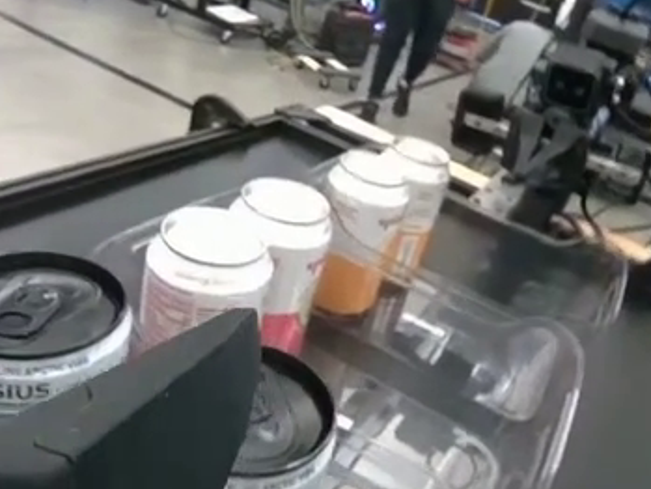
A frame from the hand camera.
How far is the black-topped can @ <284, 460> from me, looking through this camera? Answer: 17.1 cm
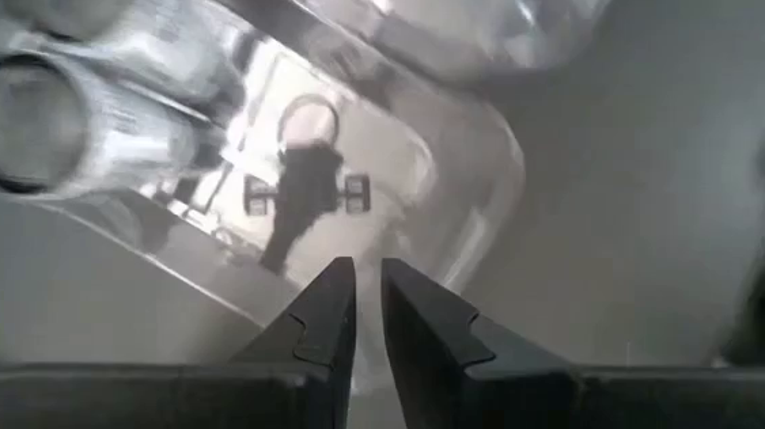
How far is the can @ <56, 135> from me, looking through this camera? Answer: 16.9 cm
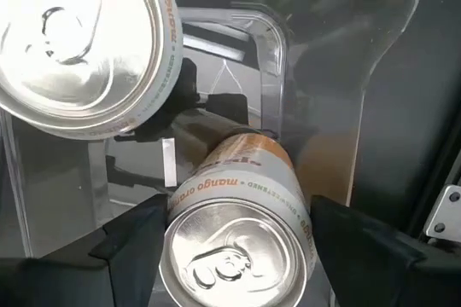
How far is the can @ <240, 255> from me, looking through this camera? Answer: 9.4 cm
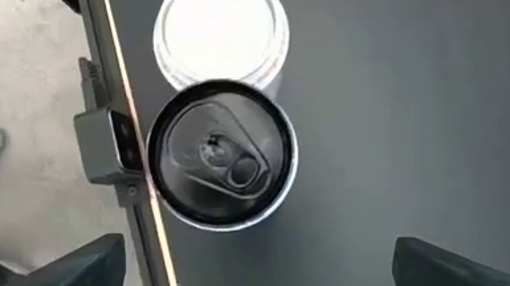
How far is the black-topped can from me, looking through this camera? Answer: 15.5 cm
